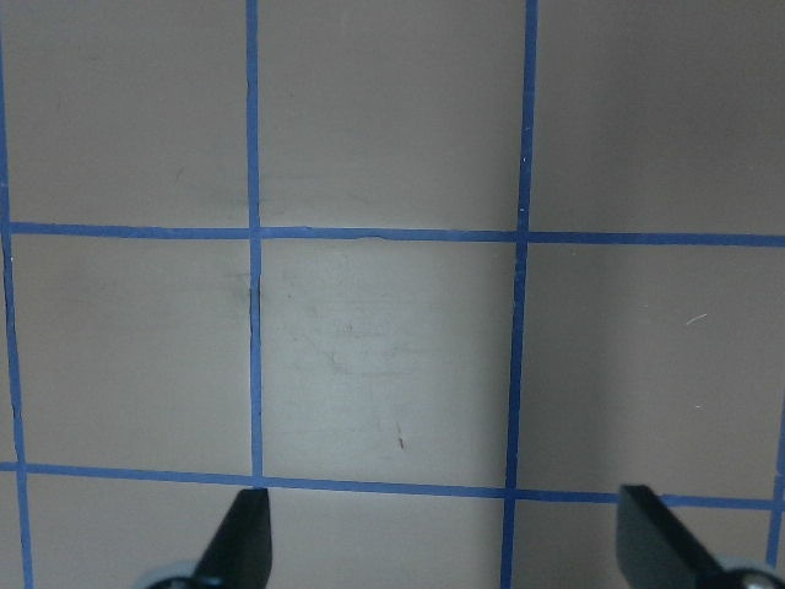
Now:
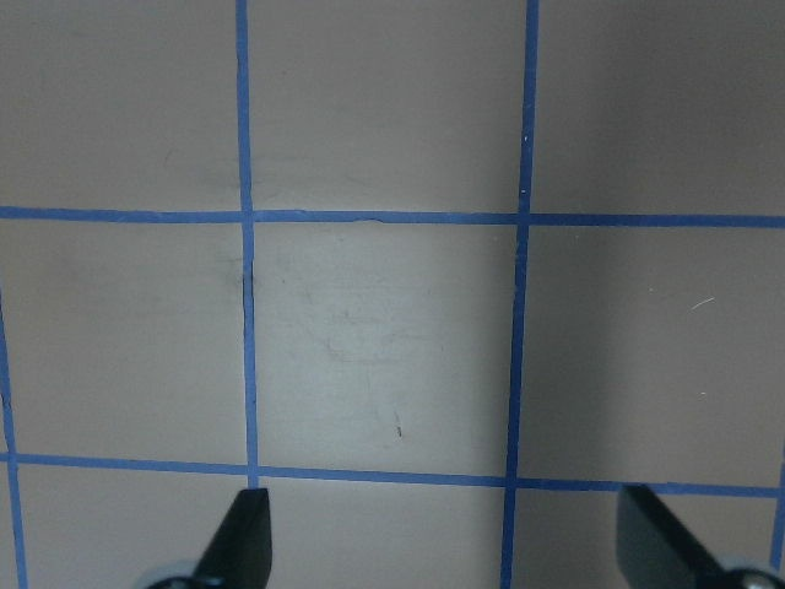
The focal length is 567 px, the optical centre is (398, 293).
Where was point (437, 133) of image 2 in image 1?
[439, 153]
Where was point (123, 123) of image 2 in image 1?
[136, 142]
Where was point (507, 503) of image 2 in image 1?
[507, 514]
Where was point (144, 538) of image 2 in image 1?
[149, 547]
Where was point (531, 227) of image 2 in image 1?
[530, 245]
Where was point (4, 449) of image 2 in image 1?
[13, 459]
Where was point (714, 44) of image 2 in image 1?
[705, 70]
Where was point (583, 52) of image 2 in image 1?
[579, 77]
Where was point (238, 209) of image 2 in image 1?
[246, 226]
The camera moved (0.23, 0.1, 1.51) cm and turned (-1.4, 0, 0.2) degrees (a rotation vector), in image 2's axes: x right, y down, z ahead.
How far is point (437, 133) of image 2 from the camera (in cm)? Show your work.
Same point in image 1: (439, 153)
Lens distortion: small
Without the rotation = (439, 153) rotated by (1.4, 0, -0.2) degrees = (439, 138)
Disparity in y = 138 - 133 = 5 px, too small to triangulate
Estimated depth ~ 47.7 cm
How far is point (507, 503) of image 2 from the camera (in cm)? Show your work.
Same point in image 1: (507, 514)
Lens distortion: small
Without the rotation = (507, 514) rotated by (1.4, 0, -0.2) degrees = (507, 498)
Disparity in y = 498 - 503 = -5 px, too small to triangulate
Estimated depth ~ 52.1 cm
